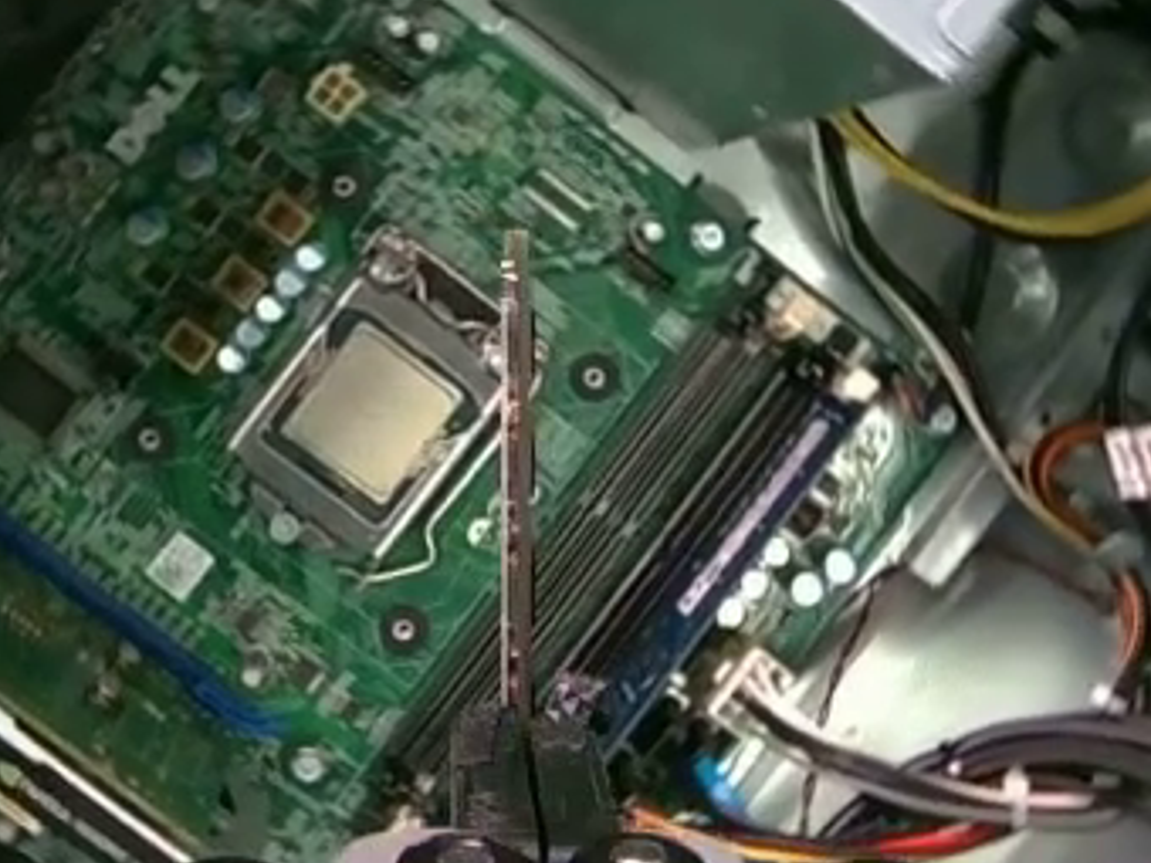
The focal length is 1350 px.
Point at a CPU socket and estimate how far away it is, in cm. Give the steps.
Pixel: (367, 428)
Edge pixels: (306, 515), (471, 288)
Size in the image = √((471 - 306)² + (515 - 288)²) = 281 px
True size ≈ 6.6 cm
Distance = focal length · true size / size in the image = 1350 · 6.6 / 281 = 31.7 cm
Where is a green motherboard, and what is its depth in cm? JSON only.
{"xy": [143, 468], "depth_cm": 31.7}
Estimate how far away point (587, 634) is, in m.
0.32
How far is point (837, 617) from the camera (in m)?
0.34
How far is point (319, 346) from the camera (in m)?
0.31
